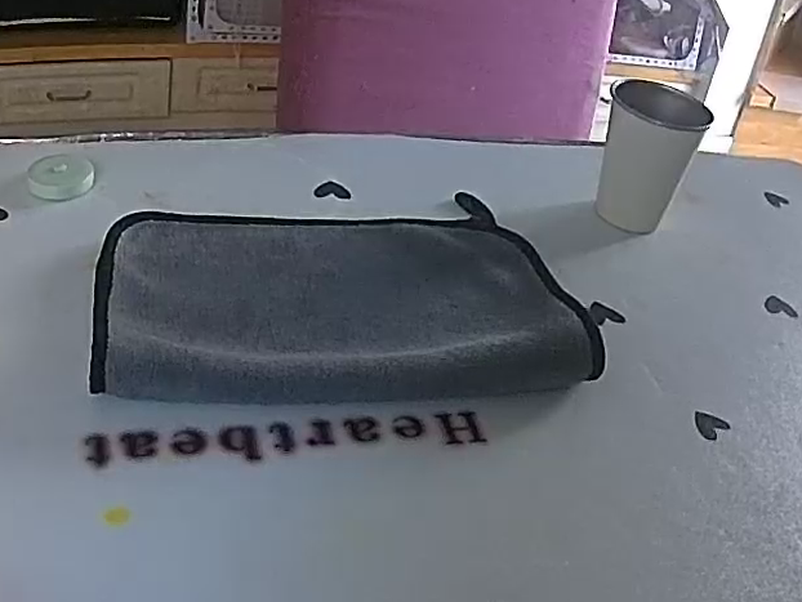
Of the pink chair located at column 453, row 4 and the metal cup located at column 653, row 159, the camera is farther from the pink chair.
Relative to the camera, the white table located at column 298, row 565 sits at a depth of 0.458 m.
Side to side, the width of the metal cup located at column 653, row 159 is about 0.066 m.
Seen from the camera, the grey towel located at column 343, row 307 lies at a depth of 0.598 m.
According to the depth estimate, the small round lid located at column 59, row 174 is 0.660 m from the camera.
